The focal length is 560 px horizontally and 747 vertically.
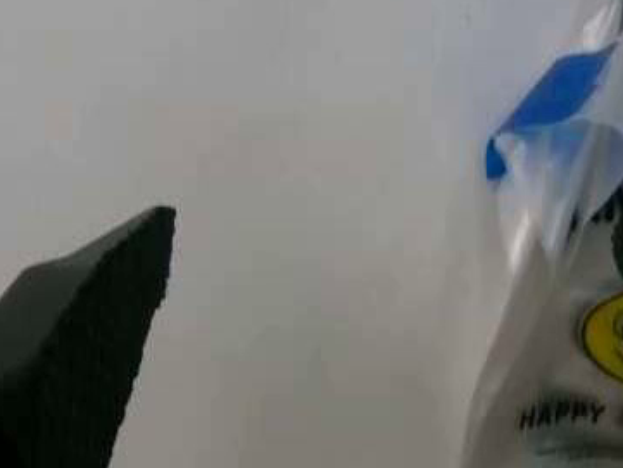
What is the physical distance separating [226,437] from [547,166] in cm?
29.6

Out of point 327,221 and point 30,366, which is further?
point 327,221

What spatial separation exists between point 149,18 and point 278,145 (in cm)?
11.5

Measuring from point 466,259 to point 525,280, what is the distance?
0.240 ft

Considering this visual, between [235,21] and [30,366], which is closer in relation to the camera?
[30,366]

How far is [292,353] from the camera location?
0.455 meters

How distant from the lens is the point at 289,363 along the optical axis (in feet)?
1.496

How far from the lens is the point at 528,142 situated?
377 mm

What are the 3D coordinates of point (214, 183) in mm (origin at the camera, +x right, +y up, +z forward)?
(-73, 29, 430)

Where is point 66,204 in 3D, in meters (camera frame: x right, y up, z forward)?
(-0.183, 0.017, 0.428)

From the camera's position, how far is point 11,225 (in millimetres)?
429

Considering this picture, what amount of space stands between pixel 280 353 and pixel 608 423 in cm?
27.4

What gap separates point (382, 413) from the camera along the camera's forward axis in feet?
1.529

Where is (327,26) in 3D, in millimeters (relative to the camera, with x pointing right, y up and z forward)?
(12, 116, 414)

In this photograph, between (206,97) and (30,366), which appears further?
(206,97)

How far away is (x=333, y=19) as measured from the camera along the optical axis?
1.354ft

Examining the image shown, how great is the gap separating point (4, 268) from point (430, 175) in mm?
330

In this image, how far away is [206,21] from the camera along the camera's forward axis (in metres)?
0.410

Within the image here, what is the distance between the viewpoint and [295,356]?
0.455 metres

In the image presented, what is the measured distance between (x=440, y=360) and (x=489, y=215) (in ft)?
0.323

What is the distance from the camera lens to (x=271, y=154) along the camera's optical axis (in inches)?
16.84
